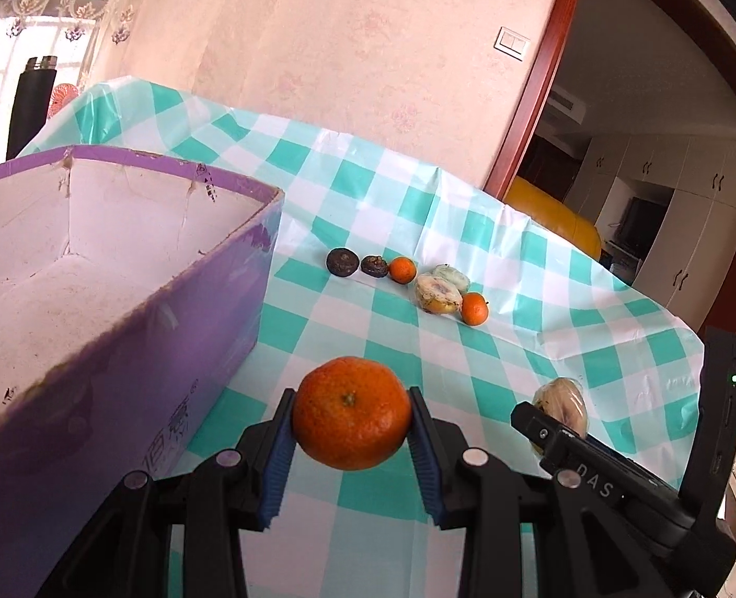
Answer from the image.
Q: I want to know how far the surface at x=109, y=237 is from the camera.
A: 22.2 centimeters
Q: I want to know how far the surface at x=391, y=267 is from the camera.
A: 44.0 centimeters
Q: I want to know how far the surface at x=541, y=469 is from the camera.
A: 22.0 centimeters
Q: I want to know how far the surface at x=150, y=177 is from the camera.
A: 20.6 centimeters
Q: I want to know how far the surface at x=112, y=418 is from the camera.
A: 6.2 centimeters
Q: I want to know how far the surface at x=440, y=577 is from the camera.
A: 12.3 centimeters
